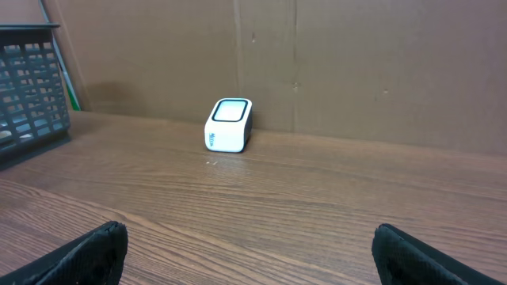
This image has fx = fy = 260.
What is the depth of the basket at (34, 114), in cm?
56.6
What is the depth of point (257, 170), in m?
0.496
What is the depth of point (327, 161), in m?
0.511
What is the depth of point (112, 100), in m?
0.878
